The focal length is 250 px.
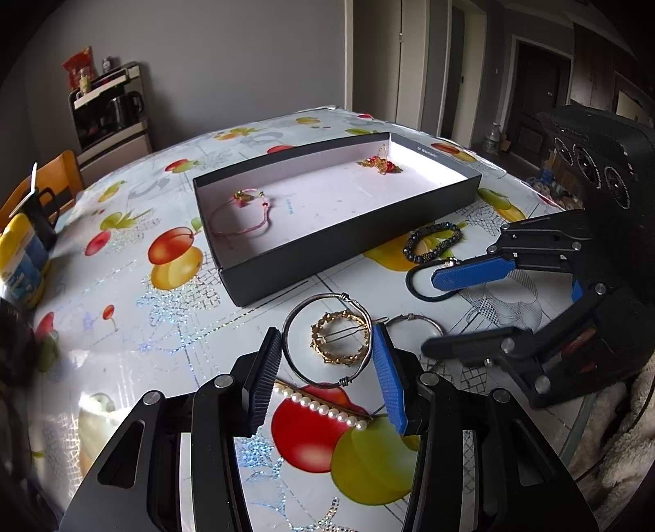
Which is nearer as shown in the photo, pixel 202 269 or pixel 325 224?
pixel 202 269

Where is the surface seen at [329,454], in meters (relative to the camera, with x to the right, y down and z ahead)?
(0.001, 0.096, 0.107)

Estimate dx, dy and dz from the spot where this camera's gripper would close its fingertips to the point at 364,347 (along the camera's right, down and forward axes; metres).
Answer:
(0.022, 0.011, 0.015)

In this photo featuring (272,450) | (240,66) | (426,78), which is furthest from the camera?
(426,78)

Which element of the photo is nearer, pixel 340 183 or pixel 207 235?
pixel 207 235

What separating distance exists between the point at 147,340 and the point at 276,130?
503mm

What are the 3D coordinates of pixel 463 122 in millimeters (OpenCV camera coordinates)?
(1753, -1922, 2500)

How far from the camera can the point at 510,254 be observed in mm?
134

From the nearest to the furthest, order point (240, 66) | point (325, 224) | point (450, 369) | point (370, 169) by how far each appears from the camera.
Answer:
point (450, 369)
point (325, 224)
point (370, 169)
point (240, 66)

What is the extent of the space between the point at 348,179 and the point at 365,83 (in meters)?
2.11

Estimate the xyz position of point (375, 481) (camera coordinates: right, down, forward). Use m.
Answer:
(0.024, 0.108, 0.094)

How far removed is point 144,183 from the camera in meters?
0.35

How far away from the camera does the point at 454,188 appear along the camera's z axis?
226 millimetres

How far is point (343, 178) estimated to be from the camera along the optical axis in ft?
0.99

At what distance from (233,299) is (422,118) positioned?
8.265 feet

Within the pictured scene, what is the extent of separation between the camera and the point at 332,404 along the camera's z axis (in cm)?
12.5

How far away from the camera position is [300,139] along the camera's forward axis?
432 millimetres

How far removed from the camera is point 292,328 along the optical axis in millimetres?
163

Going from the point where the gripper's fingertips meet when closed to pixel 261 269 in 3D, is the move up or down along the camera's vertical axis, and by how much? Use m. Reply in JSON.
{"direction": "up", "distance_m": 0.036}

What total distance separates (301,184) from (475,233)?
207 millimetres

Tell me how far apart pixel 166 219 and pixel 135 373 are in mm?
198

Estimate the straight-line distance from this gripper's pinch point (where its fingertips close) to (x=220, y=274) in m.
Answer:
0.07

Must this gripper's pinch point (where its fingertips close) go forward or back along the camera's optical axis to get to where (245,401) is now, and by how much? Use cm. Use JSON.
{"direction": "back", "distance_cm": 5.9}

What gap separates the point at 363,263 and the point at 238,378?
144mm

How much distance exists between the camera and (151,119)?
2.931 ft

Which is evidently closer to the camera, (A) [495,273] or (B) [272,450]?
(B) [272,450]

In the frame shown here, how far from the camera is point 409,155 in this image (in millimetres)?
331
